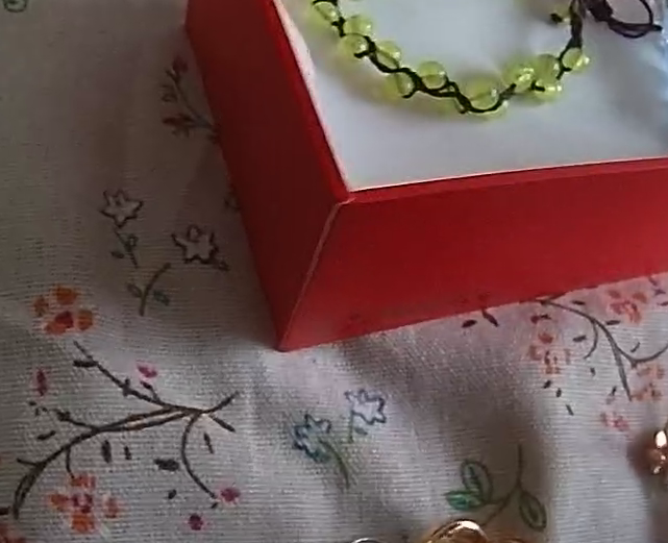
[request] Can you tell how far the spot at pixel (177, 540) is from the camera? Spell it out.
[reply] Thirteen centimetres
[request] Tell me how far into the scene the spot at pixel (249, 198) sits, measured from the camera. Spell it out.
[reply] Sixteen centimetres
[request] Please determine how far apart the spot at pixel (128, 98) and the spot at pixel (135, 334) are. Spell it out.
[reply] Six centimetres
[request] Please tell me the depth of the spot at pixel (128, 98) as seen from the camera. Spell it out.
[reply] Seventeen centimetres
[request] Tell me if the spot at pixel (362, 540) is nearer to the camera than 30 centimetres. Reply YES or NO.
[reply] YES
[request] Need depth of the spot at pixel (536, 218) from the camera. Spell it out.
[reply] Thirteen centimetres
